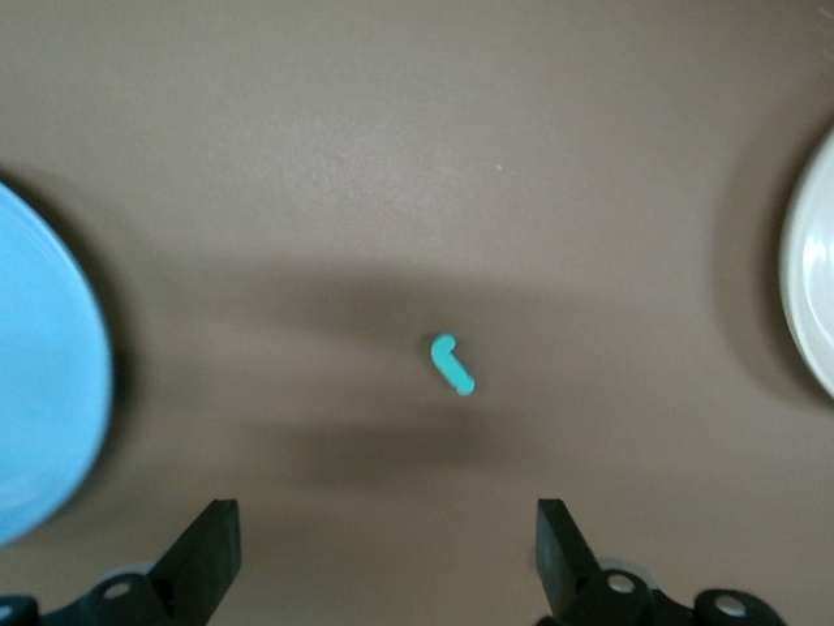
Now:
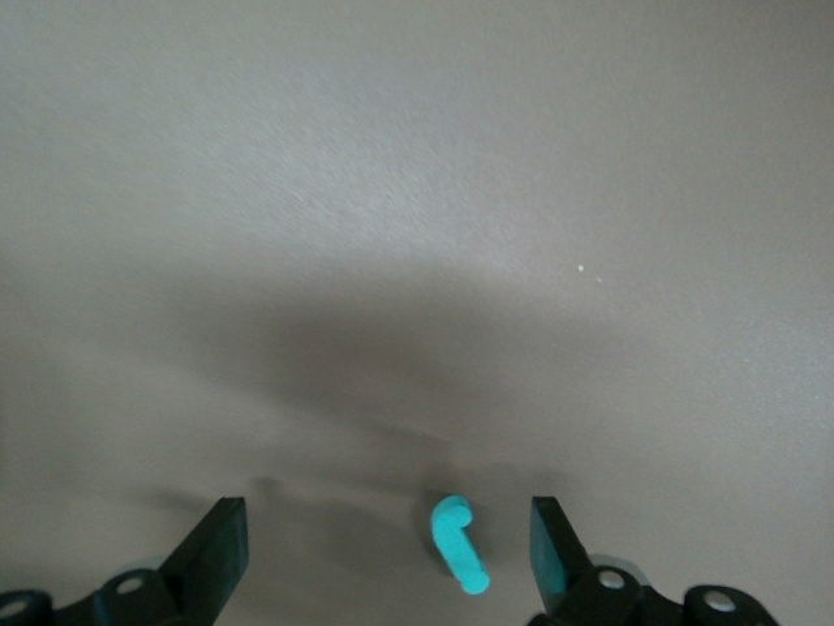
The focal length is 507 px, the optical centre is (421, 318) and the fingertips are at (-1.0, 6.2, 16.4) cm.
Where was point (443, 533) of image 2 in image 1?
[439, 356]
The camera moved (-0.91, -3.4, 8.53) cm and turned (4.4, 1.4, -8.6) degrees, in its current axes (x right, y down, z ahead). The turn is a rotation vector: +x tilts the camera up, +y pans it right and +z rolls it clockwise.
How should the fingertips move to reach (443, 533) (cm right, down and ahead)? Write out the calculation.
Match in image 1: (439, 356)
Lens distortion: small
Without the rotation = (439, 356) rotated by (-4.4, -1.4, 8.6) degrees = (418, 397)
Shift in y = 397 - 533 = -136 px
Pixels from centre = 397 - 318 = 79 px
Depth = (focal length * move down - pixels from centre * move ahead) / shift = (507 * (-3.4) - 79 * 8.53) / (-136) = (-1723.8 - 673.87) / (-136) = -2397.67 / (-136) = 17.6 cm
Right of the camera = (x - centre x) * depth / focal length = (443 - 421) * 17.6 / 507 = 0.8 cm
Down from the camera = (y - centre y) * depth / focal length = (533 - 318) * 17.6 / 507 = 7.5 cm
Offset = (right, down, depth) - fingertips = (0.8, 7.5, 17.6) - (-1.0, 6.2, 16.4) = (1.8, 1.3, 1.2) cm
Between the fingers? maybe
